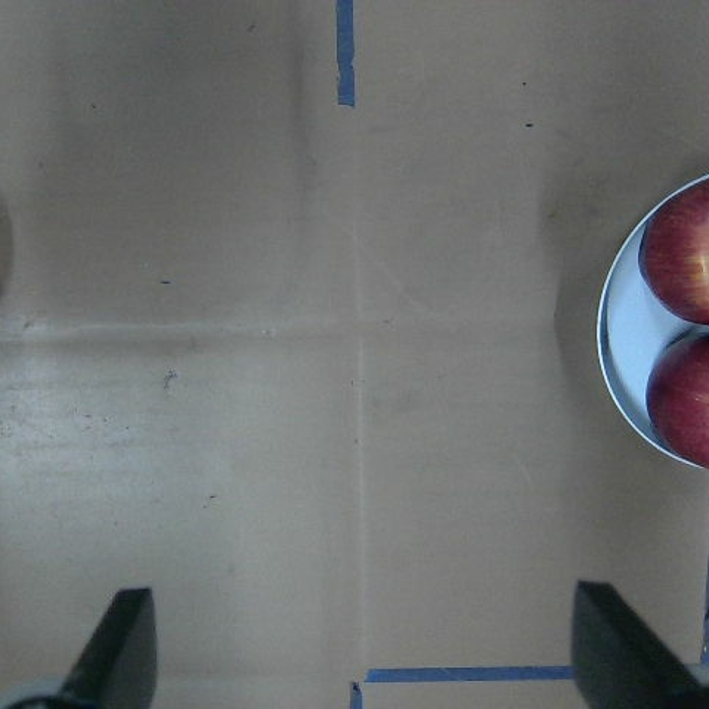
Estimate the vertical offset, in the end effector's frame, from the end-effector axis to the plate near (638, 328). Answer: It's 1.9 in up.
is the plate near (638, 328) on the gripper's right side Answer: yep
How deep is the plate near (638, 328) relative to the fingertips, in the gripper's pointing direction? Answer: Close to 10.1 in.
